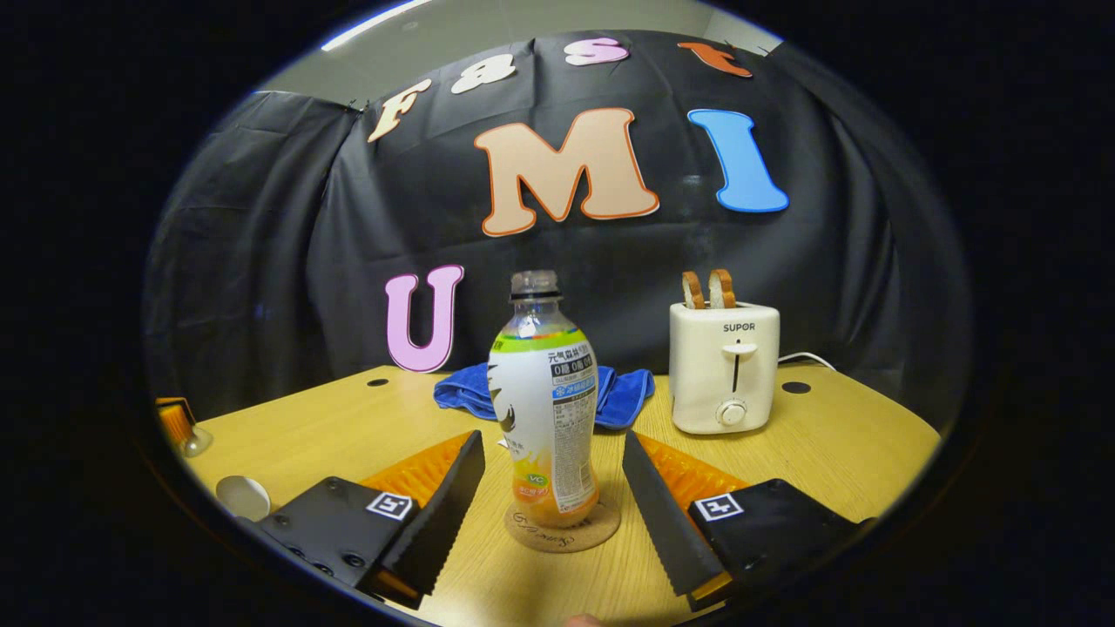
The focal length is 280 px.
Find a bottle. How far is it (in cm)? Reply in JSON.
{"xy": [543, 380], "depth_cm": 12.0}
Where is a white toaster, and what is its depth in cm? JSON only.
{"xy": [721, 338], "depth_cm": 23.7}
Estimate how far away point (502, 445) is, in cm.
29.8
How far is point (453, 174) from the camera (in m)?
0.570
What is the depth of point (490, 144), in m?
0.520
